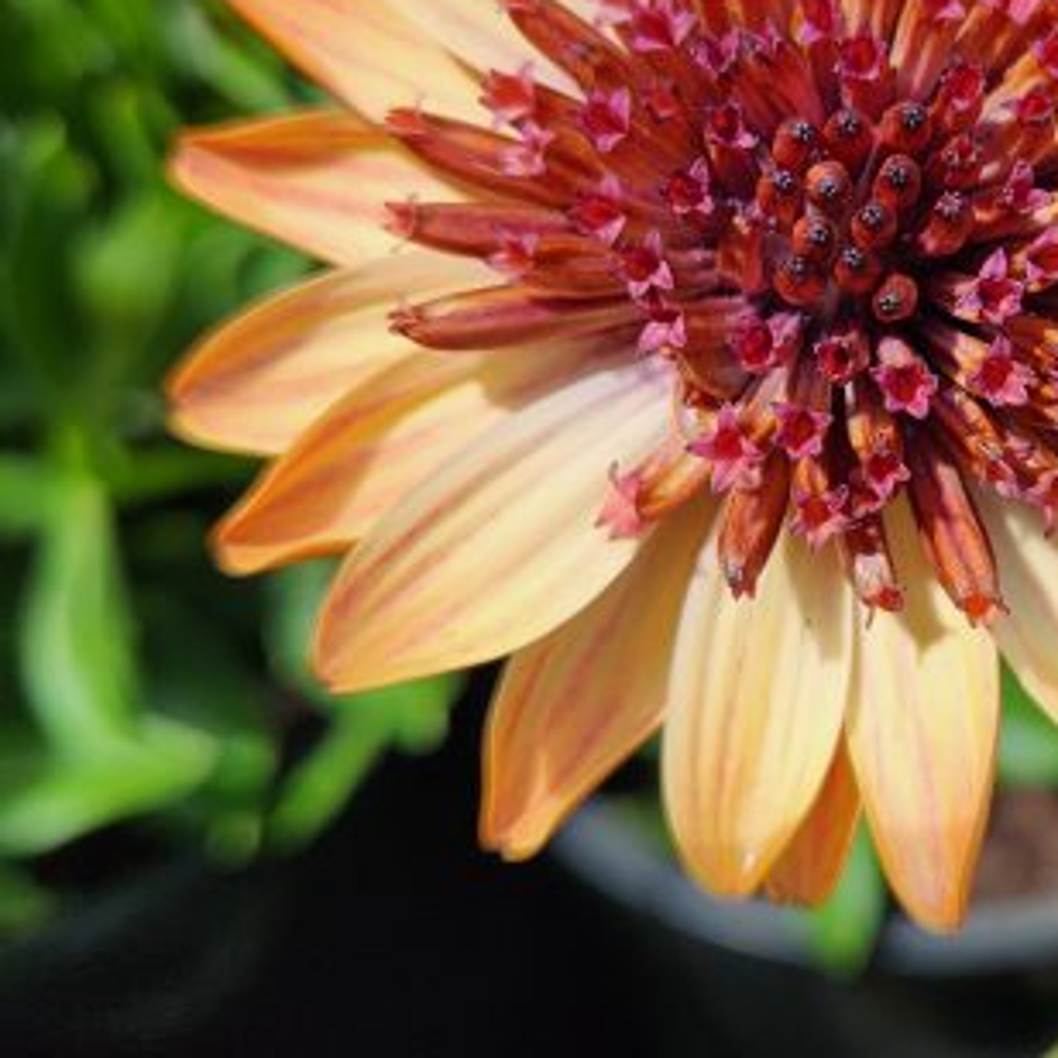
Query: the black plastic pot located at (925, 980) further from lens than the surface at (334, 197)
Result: Yes.
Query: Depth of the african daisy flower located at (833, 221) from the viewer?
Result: 16 cm.
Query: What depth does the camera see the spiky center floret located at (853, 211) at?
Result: 16 cm.
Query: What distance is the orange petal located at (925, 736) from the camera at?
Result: 15 cm.
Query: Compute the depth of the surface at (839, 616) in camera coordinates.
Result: 16 cm.
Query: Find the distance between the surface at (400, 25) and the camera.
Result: 16 cm.
